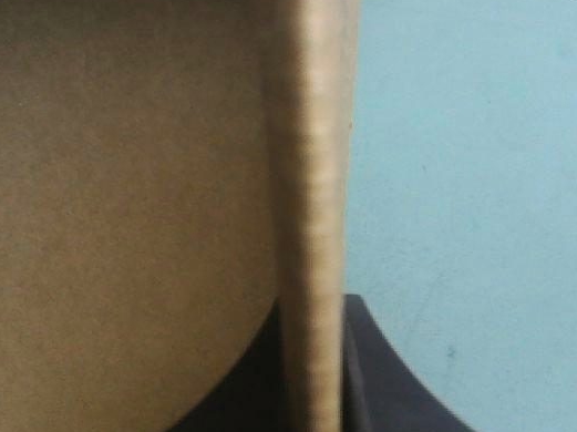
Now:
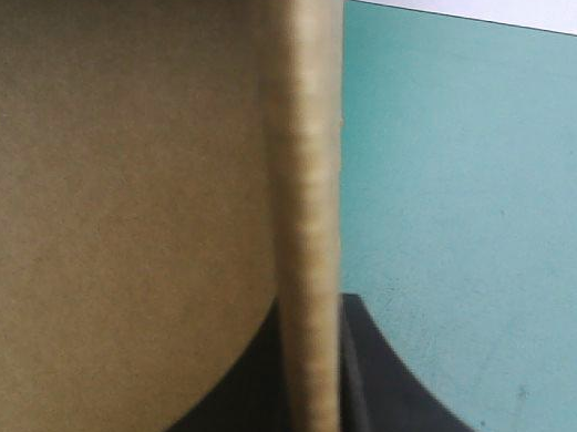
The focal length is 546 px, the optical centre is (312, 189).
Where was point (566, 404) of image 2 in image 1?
[494, 361]
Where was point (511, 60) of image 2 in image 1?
[426, 6]
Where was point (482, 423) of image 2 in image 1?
hidden
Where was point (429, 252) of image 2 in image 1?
[351, 213]
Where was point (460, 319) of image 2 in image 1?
[385, 282]
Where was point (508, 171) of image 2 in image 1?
[429, 124]
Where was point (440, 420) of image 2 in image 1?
on the gripper
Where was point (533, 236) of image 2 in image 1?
[455, 191]
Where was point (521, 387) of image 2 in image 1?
[449, 347]
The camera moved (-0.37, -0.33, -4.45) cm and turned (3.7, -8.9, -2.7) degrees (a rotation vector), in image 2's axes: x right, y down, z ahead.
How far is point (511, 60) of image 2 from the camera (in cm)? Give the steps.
Same point in image 1: (426, 6)
Lens distortion: small
With the camera's turn undone = (426, 6) rotated by (-3.7, 8.9, 2.7) degrees = (523, 45)
Disparity in y = 45 - 60 = -15 px
Pixels from centre = 45 - 189 = -144 px
Depth = (focal length * move down - pixels from centre * move ahead) / disparity = (546 * (-0.33) - (-144) * (-4.45)) / (-15) = (-180.18 - 640.8) / (-15) = -820.98 / (-15) = 54.7 cm
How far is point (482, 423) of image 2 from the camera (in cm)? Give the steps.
Same point in image 1: hidden, so can't triangulate
Depth by eye: about 40.2 cm
